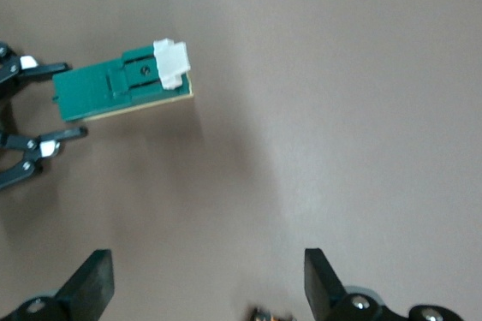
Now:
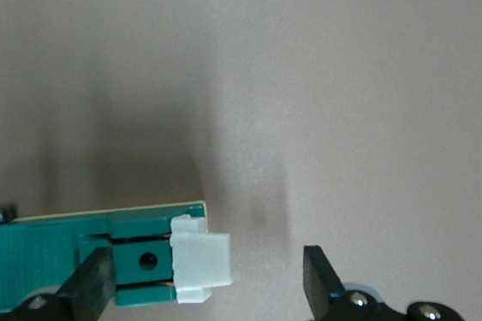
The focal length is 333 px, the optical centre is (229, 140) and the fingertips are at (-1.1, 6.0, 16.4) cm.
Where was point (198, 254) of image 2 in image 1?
[169, 56]
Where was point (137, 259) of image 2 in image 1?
[139, 70]
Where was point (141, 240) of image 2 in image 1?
[140, 60]
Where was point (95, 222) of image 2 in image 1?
[116, 61]
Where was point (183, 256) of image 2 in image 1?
[162, 59]
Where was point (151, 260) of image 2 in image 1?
[147, 70]
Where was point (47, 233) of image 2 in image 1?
[90, 71]
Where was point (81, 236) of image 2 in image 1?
[109, 70]
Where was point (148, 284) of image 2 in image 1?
[147, 83]
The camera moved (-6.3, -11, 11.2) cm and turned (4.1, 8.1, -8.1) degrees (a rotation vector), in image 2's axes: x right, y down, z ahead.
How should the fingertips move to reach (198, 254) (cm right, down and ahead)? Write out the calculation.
Same point in image 1: (169, 56)
Lens distortion: small
Corrected for the turn = (169, 56) rotated by (-4.1, -8.1, 8.1) degrees = (132, 67)
Shift in y = 67 - 254 = -187 px
Pixels from centre = 67 - 140 = -73 px
Depth = (focal length * move down - pixels from centre * move ahead) / shift = (333 * (-11) - (-73) * 11.2) / (-187) = (-3663 - (-817.6)) / (-187) = -2845.4 / (-187) = 15.2 cm
Right of the camera = (x - centre x) * depth / focal length = (198 - 229) * 15.2 / 333 = -1.4 cm
Down from the camera = (y - centre y) * depth / focal length = (254 - 140) * 15.2 / 333 = 5.2 cm
From the fingertips = (right, down, depth) - fingertips = (-1.4, 5.2, 15.2) - (-1.1, 6.0, 16.4) = (-0.3, -0.8, -1.2) cm
Between the fingers? yes
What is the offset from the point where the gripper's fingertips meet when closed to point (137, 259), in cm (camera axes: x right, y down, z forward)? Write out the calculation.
Same point in image 1: (139, 70)
Lens distortion: small
Corrected for the turn = (139, 70) rotated by (-4.1, -8.1, 8.1) degrees = (98, 76)
Shift in y = 76 - 259 = -183 px
Pixels from centre = 76 - 140 = -64 px
Depth = (focal length * move down - pixels from centre * move ahead) / shift = (333 * (-11) - (-64) * 11.2) / (-183) = (-3663 - (-716.8)) / (-183) = -2946.2 / (-183) = 16.1 cm
Right of the camera = (x - centre x) * depth / focal length = (137 - 229) * 16.1 / 333 = -4.4 cm
Down from the camera = (y - centre y) * depth / focal length = (259 - 140) * 16.1 / 333 = 5.8 cm
From the fingertips = (right, down, depth) - fingertips = (-4.4, 5.8, 16.1) - (-1.1, 6.0, 16.4) = (-3.3, -0.2, -0.3) cm
Between the fingers? maybe
